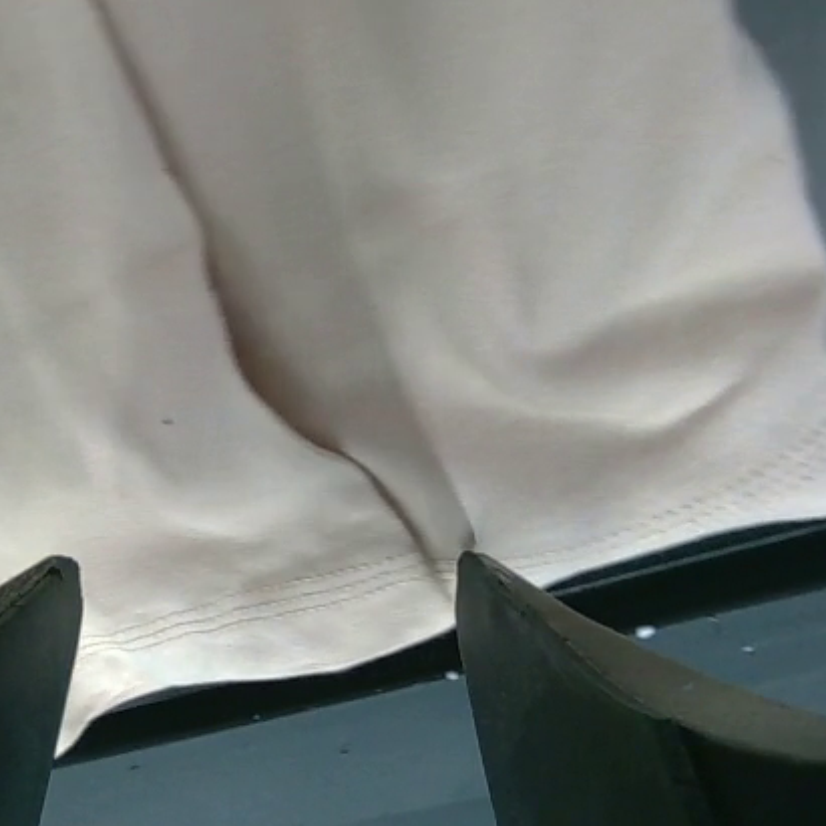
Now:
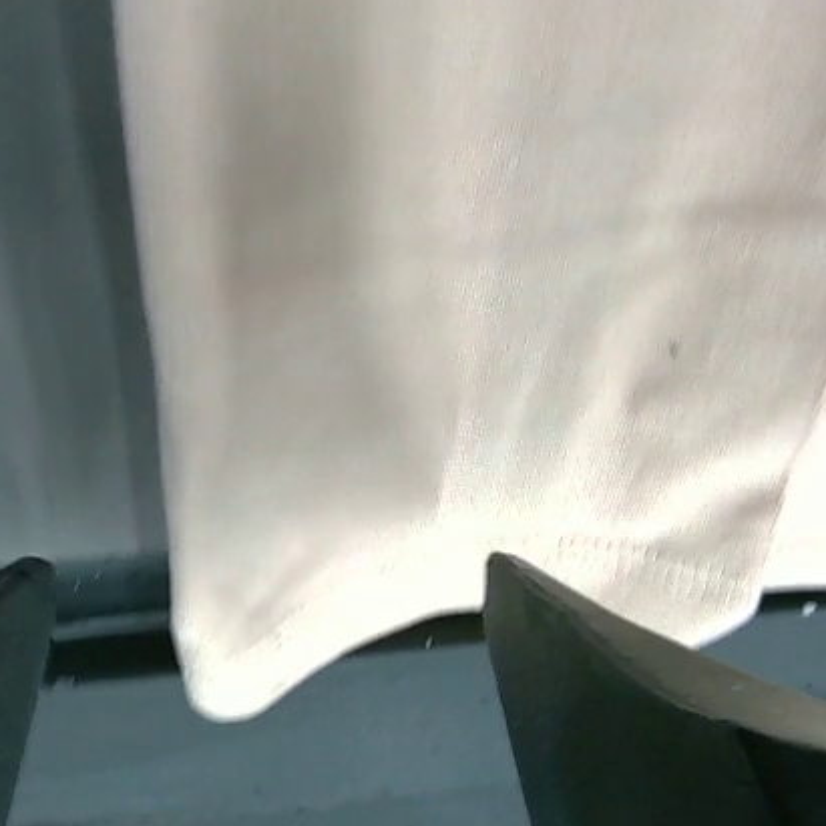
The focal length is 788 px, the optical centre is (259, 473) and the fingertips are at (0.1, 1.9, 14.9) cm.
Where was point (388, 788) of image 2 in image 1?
[303, 825]
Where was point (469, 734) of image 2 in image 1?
[349, 777]
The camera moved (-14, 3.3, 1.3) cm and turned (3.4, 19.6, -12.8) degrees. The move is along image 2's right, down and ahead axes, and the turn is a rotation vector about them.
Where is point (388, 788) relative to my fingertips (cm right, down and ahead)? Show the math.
Match in image 1: (303, 825)
Lens distortion: small
Without the rotation = (303, 825) rotated by (-3.4, -19.6, 12.8) degrees = (-68, 875)
Shift in x = -68 - 388 = -456 px
Pixels from centre = -68 - 259 = -327 px
Depth = (focal length * move right - pixels from centre * move ahead) / shift = (788 * (-14) - (-327) * 1.3) / (-456) = (-11032 - (-425.1)) / (-456) = -10606.9 / (-456) = 23.3 cm
Right of the camera = (x - centre x) * depth / focal length = (388 - 259) * 23.3 / 788 = 3.8 cm
Down from the camera = (y - centre y) * depth / focal length = (788 - 473) * 23.3 / 788 = 9.3 cm
Offset = (right, down, depth) - fingertips = (3.8, 9.3, 23.3) - (0.1, 1.9, 14.9) = (3.7, 7.4, 8.4) cm
If I closed now, would that point be between the fingertips? no
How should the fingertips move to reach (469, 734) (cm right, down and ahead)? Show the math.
Match in image 1: (349, 777)
Lens distortion: small
Without the rotation = (349, 777) rotated by (-3.4, -19.6, 12.8) degrees = (-4, 826)
Shift in x = -4 - 469 = -473 px
Pixels from centre = -4 - 259 = -263 px
Depth = (focal length * move right - pixels from centre * move ahead) / shift = (788 * (-14) - (-263) * 1.3) / (-473) = (-11032 - (-341.9)) / (-473) = -10690.1 / (-473) = 22.6 cm
Right of the camera = (x - centre x) * depth / focal length = (469 - 259) * 22.6 / 788 = 6.0 cm
Down from the camera = (y - centre y) * depth / focal length = (734 - 473) * 22.6 / 788 = 7.5 cm
Offset = (right, down, depth) - fingertips = (6.0, 7.5, 22.6) - (0.1, 1.9, 14.9) = (5.9, 5.6, 7.7) cm
If I closed now, would that point be between the fingertips? no
